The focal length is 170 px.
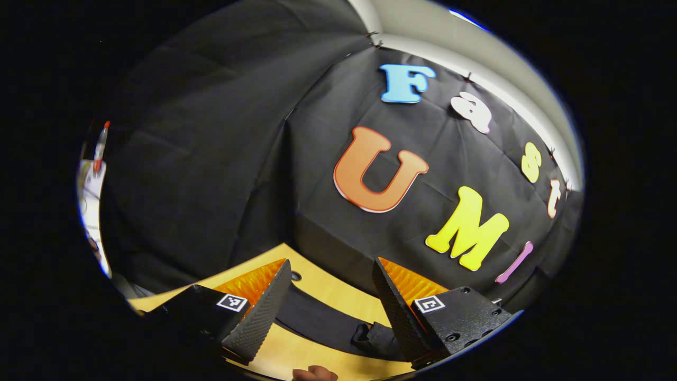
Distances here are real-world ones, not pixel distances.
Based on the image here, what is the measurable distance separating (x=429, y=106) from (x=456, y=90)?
0.498 feet

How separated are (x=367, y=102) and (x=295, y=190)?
0.331 m

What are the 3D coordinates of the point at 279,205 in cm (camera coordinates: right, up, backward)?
(-16.2, -4.1, -45.8)

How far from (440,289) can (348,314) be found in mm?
357

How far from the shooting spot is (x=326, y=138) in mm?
401

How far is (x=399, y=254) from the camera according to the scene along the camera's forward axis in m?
0.352

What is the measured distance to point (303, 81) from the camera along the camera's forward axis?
0.376 meters

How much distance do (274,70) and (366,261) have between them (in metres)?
0.602

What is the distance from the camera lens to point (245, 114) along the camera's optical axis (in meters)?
0.337

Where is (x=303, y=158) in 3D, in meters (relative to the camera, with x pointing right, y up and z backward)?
(-0.085, 0.099, -0.415)

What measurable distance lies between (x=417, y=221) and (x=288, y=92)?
1.625 feet

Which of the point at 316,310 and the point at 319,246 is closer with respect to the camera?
the point at 316,310

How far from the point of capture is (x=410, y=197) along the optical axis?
0.350 meters

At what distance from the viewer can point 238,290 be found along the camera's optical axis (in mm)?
77

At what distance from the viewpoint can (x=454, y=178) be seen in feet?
1.063

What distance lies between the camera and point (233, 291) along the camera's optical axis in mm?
74

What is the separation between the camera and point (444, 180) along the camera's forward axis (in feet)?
1.090

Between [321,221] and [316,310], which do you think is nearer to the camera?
[316,310]

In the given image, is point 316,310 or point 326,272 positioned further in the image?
point 326,272

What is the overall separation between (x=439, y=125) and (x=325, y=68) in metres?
0.380

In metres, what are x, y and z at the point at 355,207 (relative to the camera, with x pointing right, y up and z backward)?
(0.042, -0.039, -0.387)
